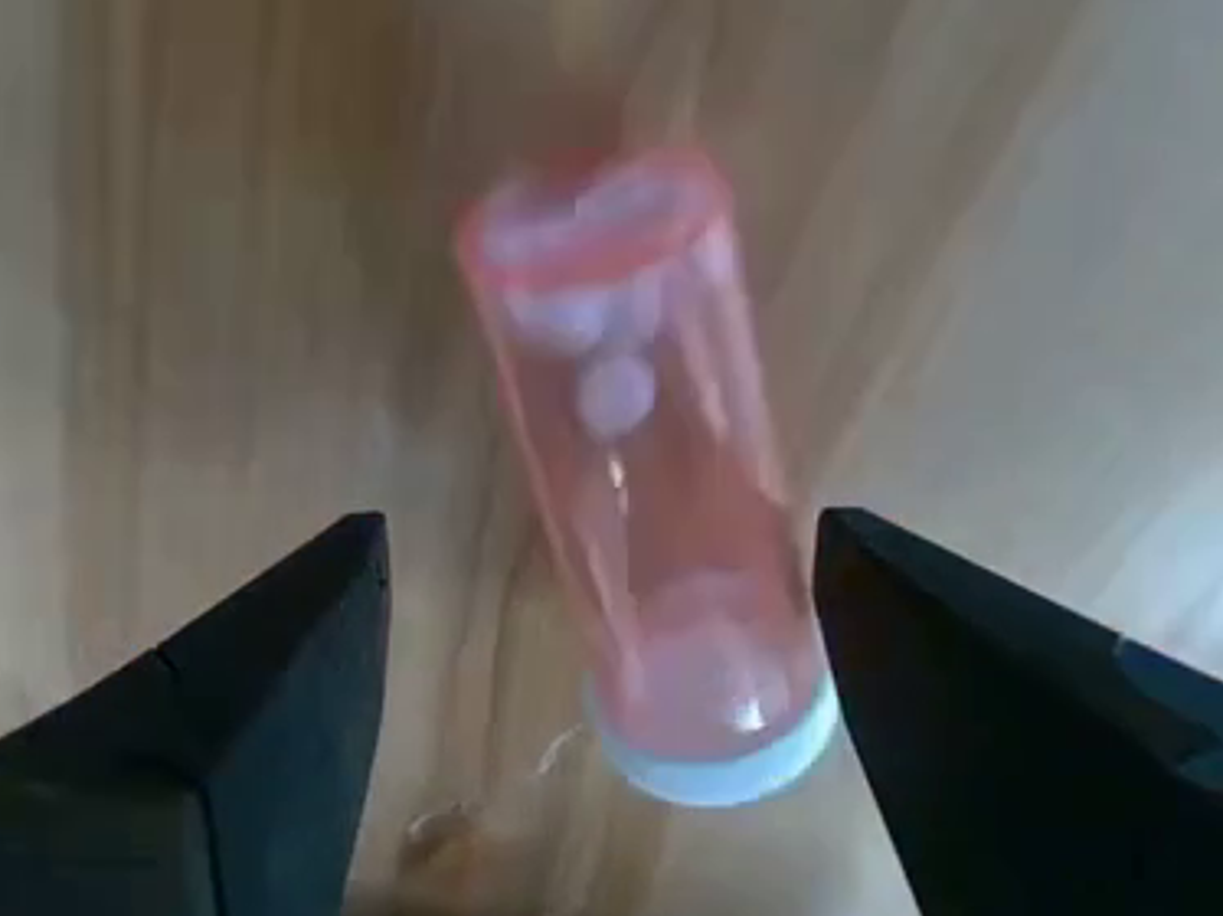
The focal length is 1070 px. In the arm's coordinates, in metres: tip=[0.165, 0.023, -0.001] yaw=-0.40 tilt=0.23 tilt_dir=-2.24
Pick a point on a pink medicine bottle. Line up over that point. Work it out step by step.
Pink medicine bottle: pixel (603, 269)
Where the gripper would land: (620, 524)
Gap right in the picture: about -0.003 m
Gap up in the picture: about 0.030 m
Picture right, in the arm's axes = (cos(yaw), sin(yaw)) = (cos(-0.40), sin(-0.40)) = (0.921, -0.389)
Picture up, in the arm's axes = (-sin(yaw), cos(yaw)) = (0.389, 0.921)
Move = gap right * picture right + gap up * picture up = -0.003 * (0.921, -0.389) + 0.030 * (0.389, 0.921) = (0.009, 0.029) m
Goal = tip + move = (0.165, 0.023) + (0.009, 0.029) = (0.174, 0.052) m
Length of the move = sqrt(0.009^2 + 0.029^2) = 0.030 m
Already lined up (within 0.02 m)? 0.030 >= 0.02, so no
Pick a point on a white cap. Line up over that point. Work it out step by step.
White cap: pixel (727, 780)
Where the gripper would land: (620, 524)
Gap right in the picture: about 0.013 m
Gap up in the picture: about -0.026 m
Picture right, in the arm's axes = (cos(yaw), sin(yaw)) = (cos(-0.40), sin(-0.40)) = (0.921, -0.389)
Picture up, in the arm's axes = (-sin(yaw), cos(yaw)) = (0.389, 0.921)
Move = gap right * picture right + gap up * picture up = 0.013 * (0.921, -0.389) + (-0.026) * (0.389, 0.921) = (0.002, -0.029) m
Goal = tip + move = (0.165, 0.023) + (0.002, -0.029) = (0.167, -0.006) m
Length of the move = sqrt(0.002^2 + (-0.029)^2) = 0.029 m
Already lined up (within 0.02 m)? 0.029 >= 0.02, so no
